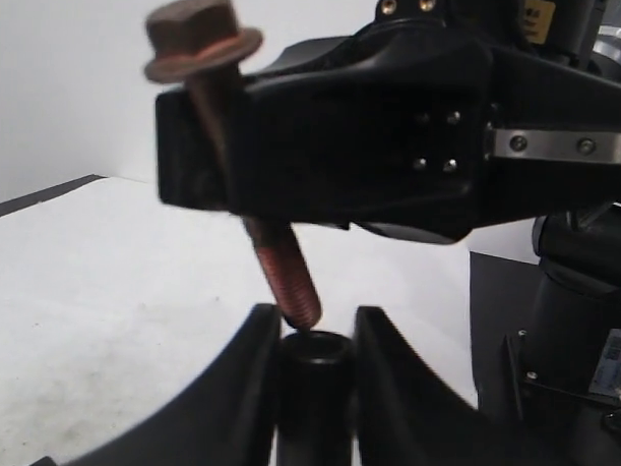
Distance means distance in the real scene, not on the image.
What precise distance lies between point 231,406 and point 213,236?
24.47 inches

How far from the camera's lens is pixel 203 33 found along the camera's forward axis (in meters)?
0.082

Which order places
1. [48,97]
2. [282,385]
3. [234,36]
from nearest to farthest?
[234,36]
[282,385]
[48,97]

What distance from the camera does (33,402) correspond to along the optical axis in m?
0.368

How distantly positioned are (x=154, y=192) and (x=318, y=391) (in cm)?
78.4

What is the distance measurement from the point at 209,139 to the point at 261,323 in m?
0.040

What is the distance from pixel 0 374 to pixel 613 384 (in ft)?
1.561

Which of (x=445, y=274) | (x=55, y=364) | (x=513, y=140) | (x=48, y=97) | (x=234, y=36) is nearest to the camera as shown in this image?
(x=234, y=36)

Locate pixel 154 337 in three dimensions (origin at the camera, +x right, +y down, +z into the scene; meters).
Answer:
(-0.139, 0.093, 0.456)

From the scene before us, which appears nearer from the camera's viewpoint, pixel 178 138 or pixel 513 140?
pixel 178 138

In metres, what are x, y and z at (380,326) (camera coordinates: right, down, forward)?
(0.015, 0.019, 0.105)

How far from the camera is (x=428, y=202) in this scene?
4.64 inches

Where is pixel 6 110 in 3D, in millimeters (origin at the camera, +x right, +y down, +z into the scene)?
(-529, -214, 874)

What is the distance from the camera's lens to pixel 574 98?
0.126 metres

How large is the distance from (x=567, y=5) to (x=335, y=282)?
44.1cm

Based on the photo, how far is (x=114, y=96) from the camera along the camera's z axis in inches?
31.67

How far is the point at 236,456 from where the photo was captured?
6.3cm

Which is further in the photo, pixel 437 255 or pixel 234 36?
pixel 437 255

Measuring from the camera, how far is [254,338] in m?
0.098

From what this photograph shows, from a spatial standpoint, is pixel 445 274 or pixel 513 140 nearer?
pixel 513 140

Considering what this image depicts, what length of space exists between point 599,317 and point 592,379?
0.055m

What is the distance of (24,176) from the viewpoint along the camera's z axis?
920 mm

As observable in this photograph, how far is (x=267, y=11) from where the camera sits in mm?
665
